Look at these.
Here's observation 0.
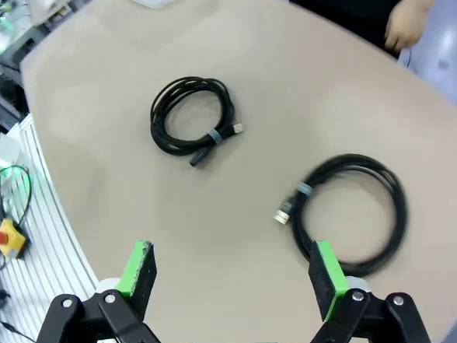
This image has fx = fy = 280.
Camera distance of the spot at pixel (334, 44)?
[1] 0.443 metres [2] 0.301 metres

[1]

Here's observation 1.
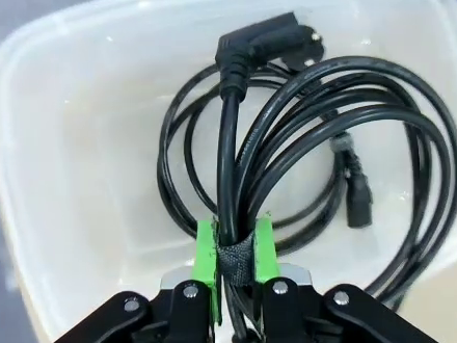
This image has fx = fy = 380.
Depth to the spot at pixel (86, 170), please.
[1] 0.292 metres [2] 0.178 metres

[1]

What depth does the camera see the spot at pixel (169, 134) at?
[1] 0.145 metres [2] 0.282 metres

[2]

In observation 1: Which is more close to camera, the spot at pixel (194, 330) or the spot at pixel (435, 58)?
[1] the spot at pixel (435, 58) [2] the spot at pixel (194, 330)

[2]

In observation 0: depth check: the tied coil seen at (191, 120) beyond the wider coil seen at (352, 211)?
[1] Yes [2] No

[1]

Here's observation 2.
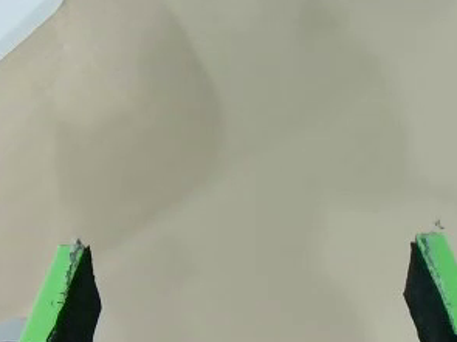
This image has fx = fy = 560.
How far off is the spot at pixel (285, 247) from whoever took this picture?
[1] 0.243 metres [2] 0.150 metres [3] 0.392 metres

[1]

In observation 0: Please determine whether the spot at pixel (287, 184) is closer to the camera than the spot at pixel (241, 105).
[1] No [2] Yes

[2]

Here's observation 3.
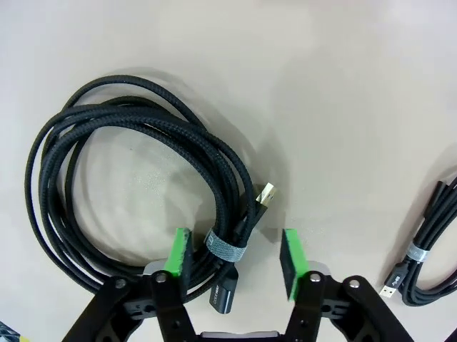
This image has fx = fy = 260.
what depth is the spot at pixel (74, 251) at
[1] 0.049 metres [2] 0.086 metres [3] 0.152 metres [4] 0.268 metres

[3]

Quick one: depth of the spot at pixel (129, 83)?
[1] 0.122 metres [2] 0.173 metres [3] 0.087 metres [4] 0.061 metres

[1]

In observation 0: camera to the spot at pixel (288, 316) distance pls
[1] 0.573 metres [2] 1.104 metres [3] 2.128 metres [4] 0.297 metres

[4]

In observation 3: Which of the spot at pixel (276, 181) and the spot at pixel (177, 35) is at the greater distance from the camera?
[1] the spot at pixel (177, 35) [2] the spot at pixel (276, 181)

[2]

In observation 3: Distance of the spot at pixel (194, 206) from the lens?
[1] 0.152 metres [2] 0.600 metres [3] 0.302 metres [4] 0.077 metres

[1]

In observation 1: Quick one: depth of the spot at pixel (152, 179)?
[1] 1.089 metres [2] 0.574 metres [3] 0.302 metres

[3]

